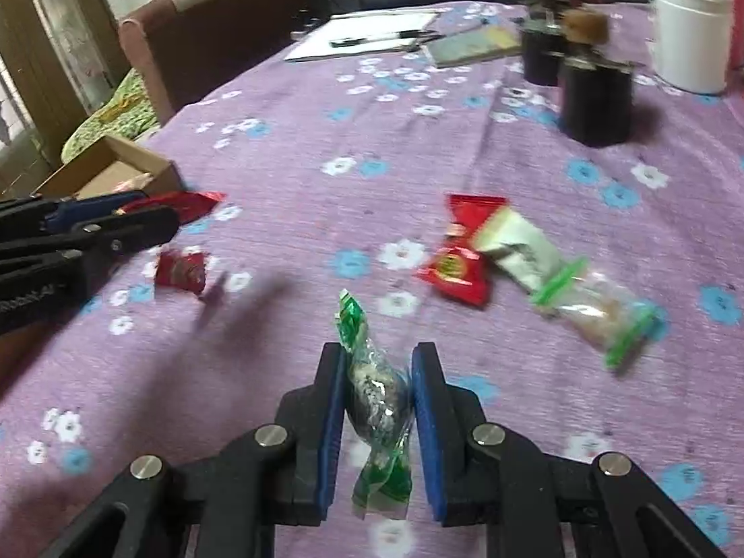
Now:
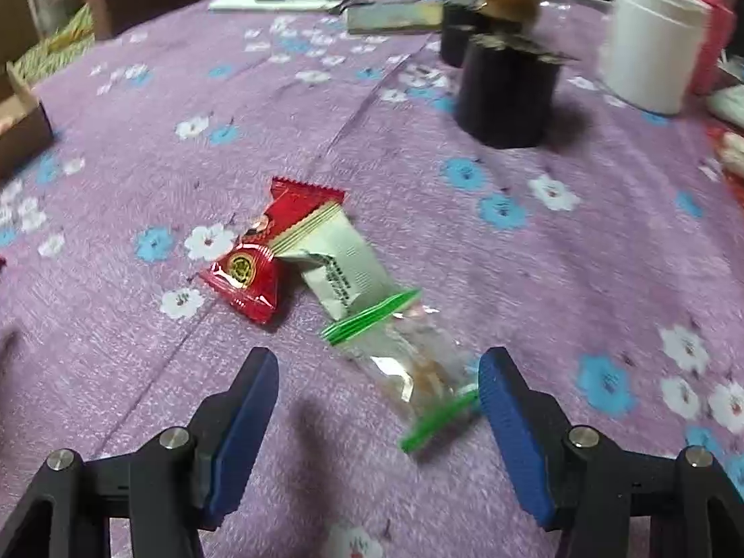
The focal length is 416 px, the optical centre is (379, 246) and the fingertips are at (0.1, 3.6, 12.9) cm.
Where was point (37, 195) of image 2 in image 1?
[195, 242]
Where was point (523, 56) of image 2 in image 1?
[609, 72]
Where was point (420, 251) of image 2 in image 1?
[571, 234]
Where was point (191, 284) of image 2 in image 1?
[399, 288]
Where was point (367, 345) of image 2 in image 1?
[566, 300]
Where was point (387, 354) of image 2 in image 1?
[582, 302]
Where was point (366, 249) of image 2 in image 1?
[543, 235]
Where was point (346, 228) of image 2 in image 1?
[524, 223]
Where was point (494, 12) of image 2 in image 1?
[577, 38]
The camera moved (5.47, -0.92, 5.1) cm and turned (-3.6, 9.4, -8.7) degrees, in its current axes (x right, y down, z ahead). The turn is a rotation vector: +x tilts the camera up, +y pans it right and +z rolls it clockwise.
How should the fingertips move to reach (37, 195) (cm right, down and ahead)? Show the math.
Match in image 1: (195, 242)
Lens distortion: too large to triangulate
Estimated depth ≈ 21.0 cm
Right of the camera ≈ -23.3 cm
Down from the camera ≈ -3.5 cm
From the fingertips = (right, down, depth) - fingertips = (-23.3, -3.5, 21.0) - (0.1, 3.6, 12.9) = (-23.4, -7.1, 8.1) cm
If I closed now, would that point be between the fingertips? no
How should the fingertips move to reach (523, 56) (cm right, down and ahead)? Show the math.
Match in image 1: (609, 72)
Lens distortion: too large to triangulate
Estimated depth ≈ 19.3 cm
Right of the camera ≈ 7.6 cm
Down from the camera ≈ -10.0 cm
From the fingertips = (right, down, depth) - fingertips = (7.6, -10.0, 19.3) - (0.1, 3.6, 12.9) = (7.5, -13.6, 6.4) cm
If I closed now, would that point be between the fingertips? no
